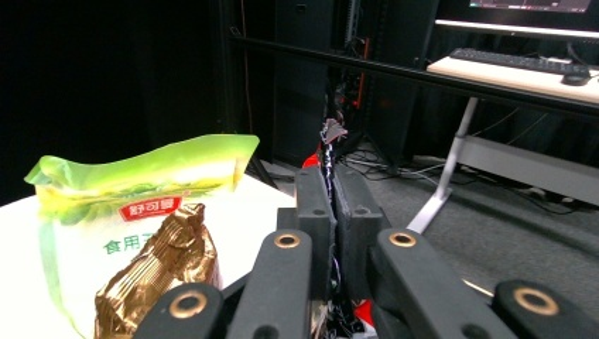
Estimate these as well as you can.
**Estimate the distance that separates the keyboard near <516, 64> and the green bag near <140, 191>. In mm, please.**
1313

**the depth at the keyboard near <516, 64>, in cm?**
109.3

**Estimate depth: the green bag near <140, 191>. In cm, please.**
20.8

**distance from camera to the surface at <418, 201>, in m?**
1.645

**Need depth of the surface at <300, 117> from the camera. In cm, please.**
164.7

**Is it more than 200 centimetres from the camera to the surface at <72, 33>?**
No

